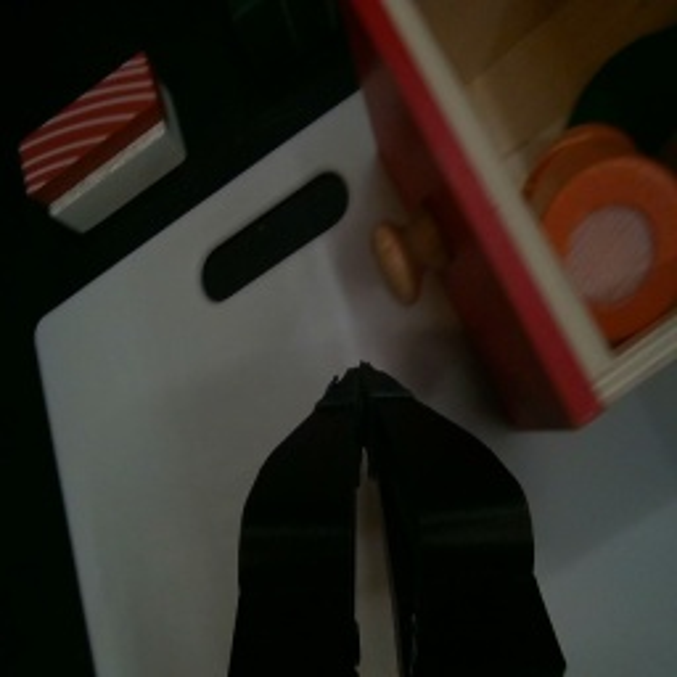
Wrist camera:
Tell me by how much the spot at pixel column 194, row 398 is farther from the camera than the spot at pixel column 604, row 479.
The spot at pixel column 194, row 398 sits 0.041 metres further back.
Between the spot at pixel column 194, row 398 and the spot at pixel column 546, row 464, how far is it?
About 0.133 metres apart.
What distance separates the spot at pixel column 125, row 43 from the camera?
About 0.222 metres from the camera.
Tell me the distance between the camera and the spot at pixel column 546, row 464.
0.135 metres from the camera.
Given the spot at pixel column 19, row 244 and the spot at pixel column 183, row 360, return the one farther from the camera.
Probably the spot at pixel column 19, row 244.
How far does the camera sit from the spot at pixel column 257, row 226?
0.179 metres, roughly.
